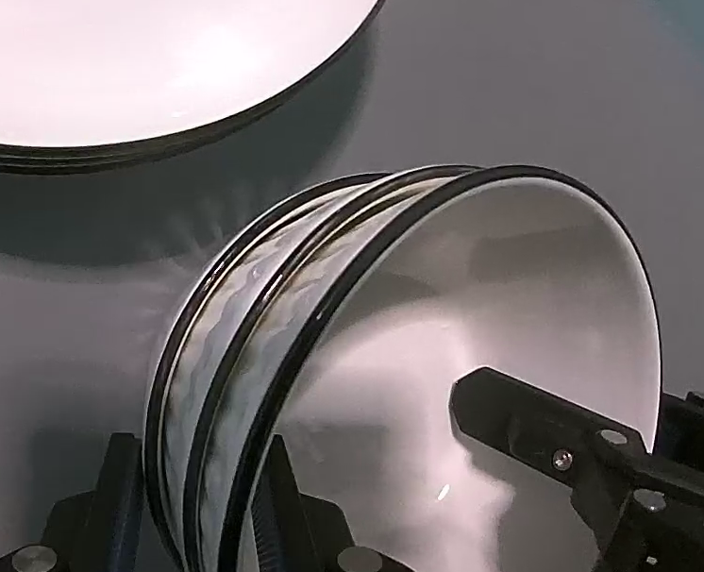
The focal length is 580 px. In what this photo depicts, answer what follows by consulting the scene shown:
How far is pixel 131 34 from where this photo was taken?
12.6 centimetres

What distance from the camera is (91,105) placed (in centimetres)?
10.8

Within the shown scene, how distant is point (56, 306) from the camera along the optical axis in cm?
13.8

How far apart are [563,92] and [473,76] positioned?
0.060 m

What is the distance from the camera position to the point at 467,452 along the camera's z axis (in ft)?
0.518

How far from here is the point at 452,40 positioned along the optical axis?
205 mm

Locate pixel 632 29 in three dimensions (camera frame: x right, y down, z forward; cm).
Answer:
(17.0, -14.1, 28.1)

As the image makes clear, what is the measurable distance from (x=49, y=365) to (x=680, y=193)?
0.343m

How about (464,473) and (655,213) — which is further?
(655,213)

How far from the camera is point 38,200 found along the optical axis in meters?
0.133

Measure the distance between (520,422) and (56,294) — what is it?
125mm

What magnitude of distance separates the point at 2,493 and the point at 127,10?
0.448 feet

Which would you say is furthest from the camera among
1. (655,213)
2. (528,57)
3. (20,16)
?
(655,213)

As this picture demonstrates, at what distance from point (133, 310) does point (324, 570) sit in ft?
0.326

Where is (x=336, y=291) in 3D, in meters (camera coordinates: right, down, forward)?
(-0.002, 0.001, 0.089)

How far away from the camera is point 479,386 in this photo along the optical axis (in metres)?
0.152

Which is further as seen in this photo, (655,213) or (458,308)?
(655,213)

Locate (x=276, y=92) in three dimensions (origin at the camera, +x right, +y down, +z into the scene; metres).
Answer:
(-0.015, -0.041, 0.119)

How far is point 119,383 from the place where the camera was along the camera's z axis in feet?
0.485

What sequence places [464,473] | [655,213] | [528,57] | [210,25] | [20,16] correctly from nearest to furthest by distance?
[20,16] → [210,25] → [464,473] → [528,57] → [655,213]

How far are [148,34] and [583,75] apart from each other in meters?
0.209

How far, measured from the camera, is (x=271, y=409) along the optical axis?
0.085 metres
